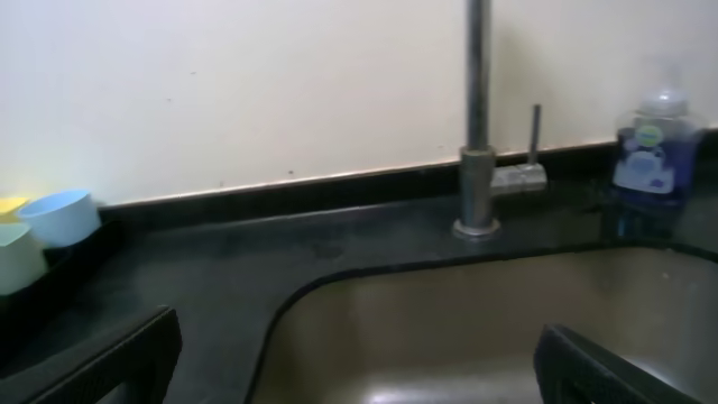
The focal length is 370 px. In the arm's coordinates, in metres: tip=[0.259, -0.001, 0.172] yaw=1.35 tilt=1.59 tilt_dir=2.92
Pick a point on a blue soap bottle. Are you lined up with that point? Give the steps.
Blue soap bottle: pixel (657, 146)
Going straight down, the gripper lands: below the picture
Error right in the picture ≈ 0.305 m
Error up in the picture ≈ 0.311 m
Picture right, in the arm's axes = (cos(yaw), sin(yaw)) = (cos(1.35), sin(1.35)) = (0.219, 0.976)
Picture up, in the arm's axes = (-sin(yaw), cos(yaw)) = (-0.976, 0.219)
Move = error right × picture right + error up × picture up = 0.305 × (0.219, 0.976) + 0.311 × (-0.976, 0.219) = (-0.237, 0.366) m
New position = tip + move = (0.259, -0.001) + (-0.237, 0.366) = (0.022, 0.365) m
Distance to move = √((-0.237)² + 0.366²) = 0.436 m
Lined up (within 0.02 m)? 0.436 ≥ 0.02, so no
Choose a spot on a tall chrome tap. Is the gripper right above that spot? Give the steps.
Tall chrome tap: pixel (478, 112)
Going straight down, the gripper lands: below the picture
Error right in the picture ≈ 0.110 m
Error up in the picture ≈ 0.292 m
Picture right, in the arm's axes = (cos(yaw), sin(yaw)) = (cos(1.35), sin(1.35)) = (0.219, 0.976)
Picture up, in the arm's axes = (-sin(yaw), cos(yaw)) = (-0.976, 0.219)
Move = error right × picture right + error up × picture up = 0.110 × (0.219, 0.976) + 0.292 × (-0.976, 0.219) = (-0.261, 0.171) m
New position = tip + move = (0.259, -0.001) + (-0.261, 0.171) = (-0.002, 0.170) m
Distance to move = √((-0.261)² + 0.171²) = 0.312 m
Lined up (within 0.02 m)? 0.312 ≥ 0.02, so no
